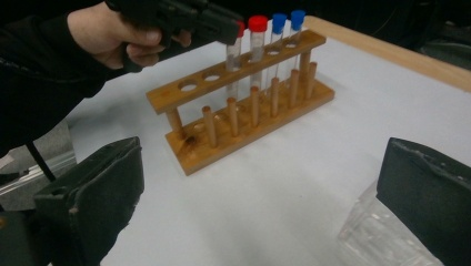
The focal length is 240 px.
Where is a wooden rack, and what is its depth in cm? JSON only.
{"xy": [203, 141], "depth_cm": 30.2}
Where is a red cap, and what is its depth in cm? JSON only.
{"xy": [257, 20], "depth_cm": 25.8}
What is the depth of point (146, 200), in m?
0.267
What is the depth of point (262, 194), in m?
0.260
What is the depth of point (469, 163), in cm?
26.3
